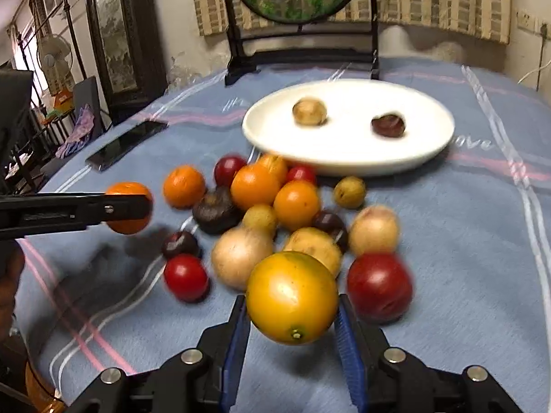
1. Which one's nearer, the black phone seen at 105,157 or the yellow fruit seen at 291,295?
The yellow fruit.
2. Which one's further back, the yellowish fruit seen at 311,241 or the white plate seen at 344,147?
The white plate.
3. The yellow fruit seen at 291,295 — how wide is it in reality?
0.036 m.
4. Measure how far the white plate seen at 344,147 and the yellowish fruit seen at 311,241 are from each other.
0.174 m.
